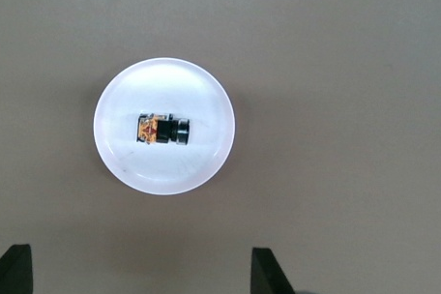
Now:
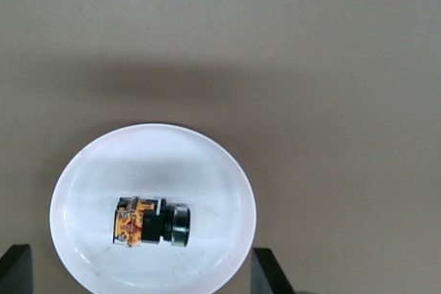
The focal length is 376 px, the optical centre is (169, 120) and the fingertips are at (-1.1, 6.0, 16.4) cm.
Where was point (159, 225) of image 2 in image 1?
[168, 128]
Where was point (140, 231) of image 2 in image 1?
[155, 133]
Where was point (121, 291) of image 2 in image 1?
[142, 183]
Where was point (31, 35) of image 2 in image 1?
out of view
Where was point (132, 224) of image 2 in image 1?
[150, 128]
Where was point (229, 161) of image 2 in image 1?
[218, 89]
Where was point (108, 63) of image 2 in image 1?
[134, 18]
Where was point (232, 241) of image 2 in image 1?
[218, 146]
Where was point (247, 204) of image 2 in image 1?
[229, 120]
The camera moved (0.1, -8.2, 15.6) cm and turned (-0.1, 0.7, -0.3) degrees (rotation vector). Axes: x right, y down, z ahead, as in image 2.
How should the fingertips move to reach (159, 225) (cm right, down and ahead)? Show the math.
In image 1: (168, 128)
Lens distortion: small
With the camera's turn undone = (168, 128) rotated by (0.1, -0.7, 0.3) degrees = (163, 127)
Shift in y = 127 - 225 = -98 px
Pixels from centre = 127 - 120 = 7 px
Depth = (focal length * move down - pixels from centre * move ahead) / shift = (376 * (-8.2) - 7 * 15.6) / (-98) = (-3083.2 - 109.2) / (-98) = -3192.4 / (-98) = 32.6 cm
Right of the camera = (x - centre x) * depth / focal length = (159 - 169) * 32.6 / 376 = -0.9 cm
Down from the camera = (y - centre y) * depth / focal length = (225 - 120) * 32.6 / 376 = 9.1 cm
Offset = (right, down, depth) - fingertips = (-0.9, 9.1, 32.6) - (-1.1, 6.0, 16.4) = (0.2, 3.1, 16.2) cm
Between the fingers? no
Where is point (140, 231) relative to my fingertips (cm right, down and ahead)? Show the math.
In image 1: (155, 133)
Lens distortion: small
With the camera's turn undone = (155, 133) rotated by (0.1, -0.7, 0.3) degrees = (150, 132)
Shift in y = 132 - 231 = -99 px
Pixels from centre = 132 - 120 = 12 px
Depth = (focal length * move down - pixels from centre * move ahead) / shift = (376 * (-8.2) - 12 * 15.6) / (-99) = (-3083.2 - 187.2) / (-99) = -3270.4 / (-99) = 33.0 cm
Right of the camera = (x - centre x) * depth / focal length = (140 - 169) * 33.0 / 376 = -2.5 cm
Down from the camera = (y - centre y) * depth / focal length = (231 - 120) * 33.0 / 376 = 9.7 cm
Offset = (right, down, depth) - fingertips = (-2.5, 9.7, 33.0) - (-1.1, 6.0, 16.4) = (-1.4, 3.7, 16.6) cm
Between the fingers? no
